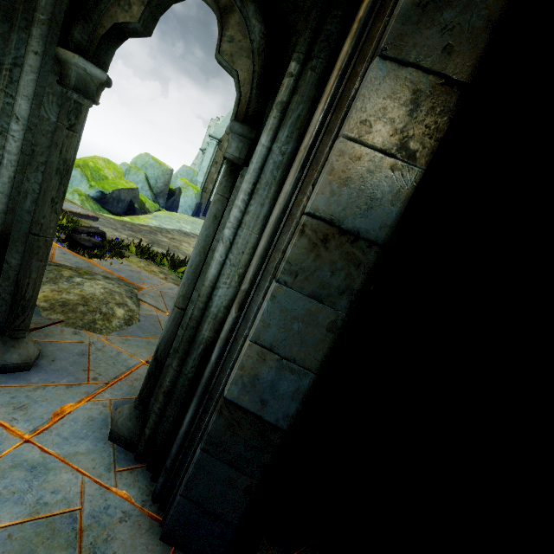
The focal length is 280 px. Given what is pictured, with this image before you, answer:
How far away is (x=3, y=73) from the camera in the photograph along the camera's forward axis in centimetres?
164

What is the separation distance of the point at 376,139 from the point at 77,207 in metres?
9.20

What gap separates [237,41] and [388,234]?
4.54ft

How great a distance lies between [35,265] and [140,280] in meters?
2.70

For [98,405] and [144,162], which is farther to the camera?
[144,162]

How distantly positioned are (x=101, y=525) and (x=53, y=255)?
3880mm

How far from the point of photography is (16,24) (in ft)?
5.20

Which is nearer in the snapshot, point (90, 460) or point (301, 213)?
point (301, 213)

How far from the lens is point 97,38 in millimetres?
1674

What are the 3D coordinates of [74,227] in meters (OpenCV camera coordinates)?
(-4.42, -1.08, 6.03)

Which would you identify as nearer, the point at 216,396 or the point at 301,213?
the point at 301,213

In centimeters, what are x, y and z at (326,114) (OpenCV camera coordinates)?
(22, -72, 124)

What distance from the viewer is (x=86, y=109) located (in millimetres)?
1820

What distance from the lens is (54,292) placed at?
10.4 feet

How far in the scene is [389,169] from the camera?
3.57ft

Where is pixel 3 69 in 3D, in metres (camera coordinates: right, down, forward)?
(-1.61, -1.22, 1.63)

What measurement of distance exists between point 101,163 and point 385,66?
1356 cm

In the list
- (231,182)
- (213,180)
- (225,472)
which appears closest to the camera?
(225,472)

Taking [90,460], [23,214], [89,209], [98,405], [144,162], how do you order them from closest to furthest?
[90,460] → [23,214] → [98,405] → [89,209] → [144,162]

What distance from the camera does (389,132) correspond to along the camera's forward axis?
1.07m

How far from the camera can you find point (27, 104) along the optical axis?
168cm

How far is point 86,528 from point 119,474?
1.01 feet

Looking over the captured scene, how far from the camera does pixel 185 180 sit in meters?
19.9
